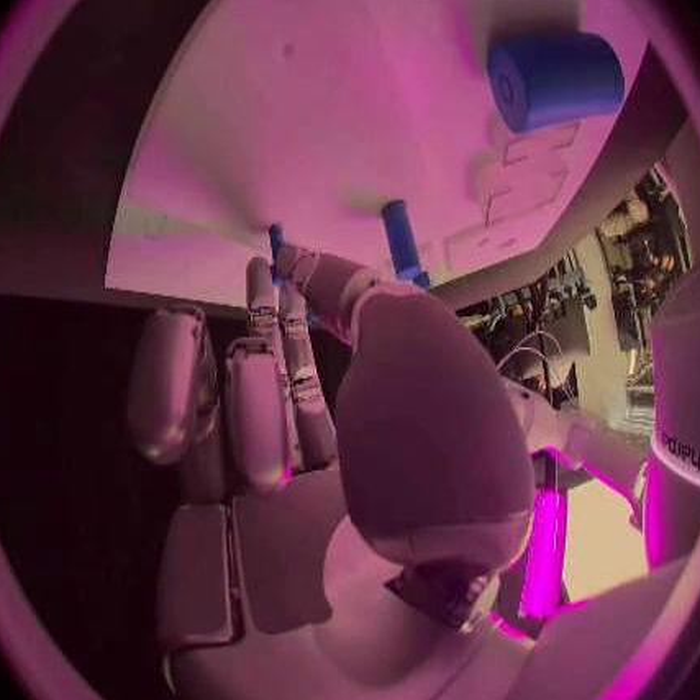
| nearer to lens (the surface at (417,109) / the surface at (240,218)) | The surface at (417,109) |
| farthest of the surface at (463,141) and the surface at (466,174) | The surface at (466,174) |
| depth of the surface at (409,154) | 9.7 centimeters |
| depth at the surface at (246,200) | 9.7 centimeters |
